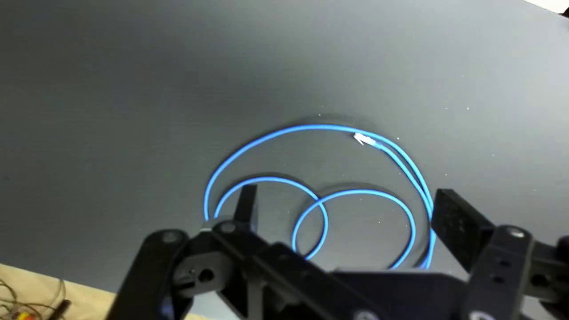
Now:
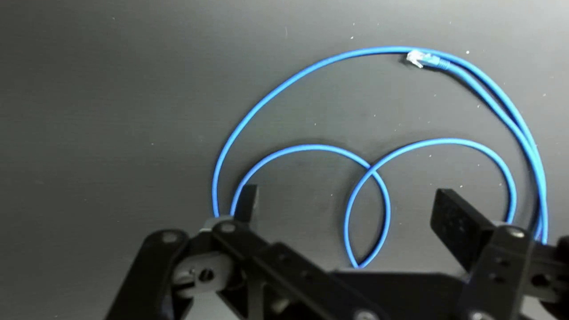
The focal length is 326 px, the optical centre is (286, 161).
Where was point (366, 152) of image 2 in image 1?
[317, 189]
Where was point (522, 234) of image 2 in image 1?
on the gripper
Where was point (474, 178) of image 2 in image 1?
[389, 218]
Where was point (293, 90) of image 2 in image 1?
[273, 140]
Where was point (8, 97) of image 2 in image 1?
[69, 108]
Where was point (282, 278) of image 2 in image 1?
on the gripper
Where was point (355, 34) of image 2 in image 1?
[321, 114]
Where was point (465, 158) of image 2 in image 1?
[385, 205]
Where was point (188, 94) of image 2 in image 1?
[198, 130]
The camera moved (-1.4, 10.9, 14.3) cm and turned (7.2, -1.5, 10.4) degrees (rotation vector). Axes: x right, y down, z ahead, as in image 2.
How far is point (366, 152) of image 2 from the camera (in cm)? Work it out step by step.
Match in image 1: (317, 189)
Lens distortion: small
Corrected for the turn = (317, 189) rotated by (-7.2, 1.5, -10.4) degrees = (335, 224)
Parallax in y = 224 - 152 = 72 px
Pixels from centre = 224 - 161 = 63 px
Depth = (focal length · move down - pixels from centre · move ahead) / parallax = (326 · 10.9 - 63 · 14.3) / 72 = (3553.4 - 900.9) / 72 = 2652.5 / 72 = 36.8 cm
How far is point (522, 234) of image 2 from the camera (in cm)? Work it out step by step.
Match in image 1: it moves with the camera, so can't triangulate
Depth by eye ≈ 11.5 cm
